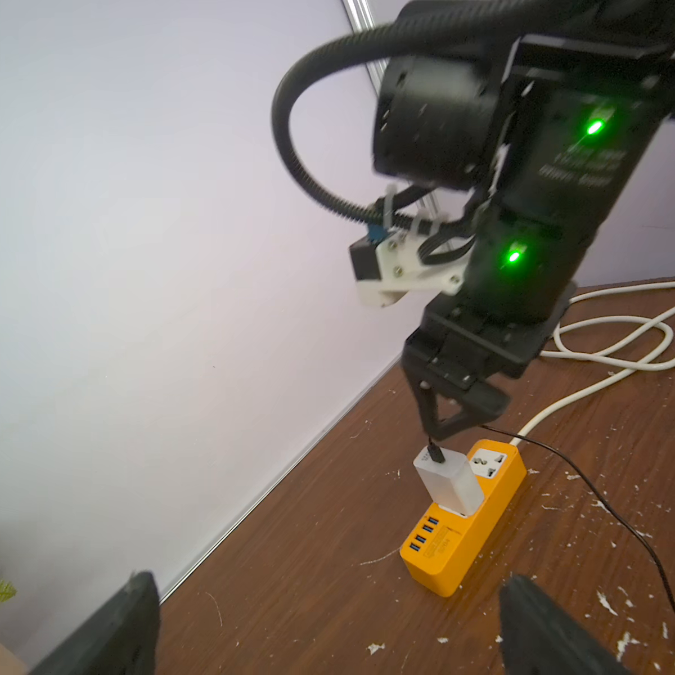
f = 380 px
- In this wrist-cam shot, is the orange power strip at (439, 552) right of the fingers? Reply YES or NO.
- YES
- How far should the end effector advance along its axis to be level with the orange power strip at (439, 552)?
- Still 6.8 in.
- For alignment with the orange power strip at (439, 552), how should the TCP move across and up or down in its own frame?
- The gripper should go 4.0 in to the right and 8.1 in down.
